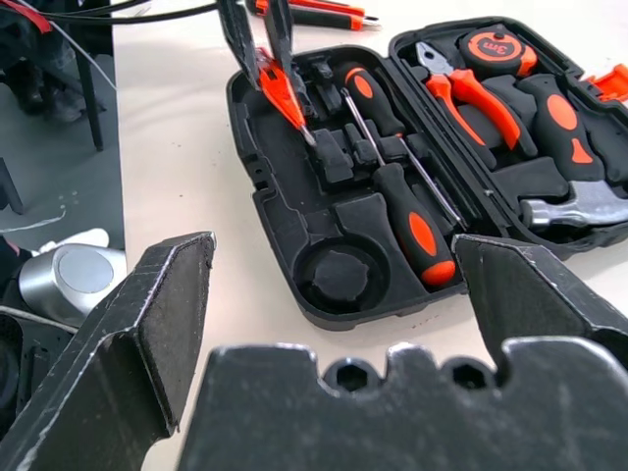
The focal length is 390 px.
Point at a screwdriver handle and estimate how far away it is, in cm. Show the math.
Pixel: (559, 130)
Endpoints: (538, 142), (580, 120)
Size in pixels = sqrt((580 - 538)**2 + (142 - 120)**2) = 47 px
True size ~ 3.5 cm
Depth = focal length * true size / size in pixels = 390 * 3.5 / 47 = 29.0 cm
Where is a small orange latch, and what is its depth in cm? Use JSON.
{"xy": [613, 83], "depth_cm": 32.0}
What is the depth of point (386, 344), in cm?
23.6
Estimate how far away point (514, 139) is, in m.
0.292
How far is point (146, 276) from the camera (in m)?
0.068
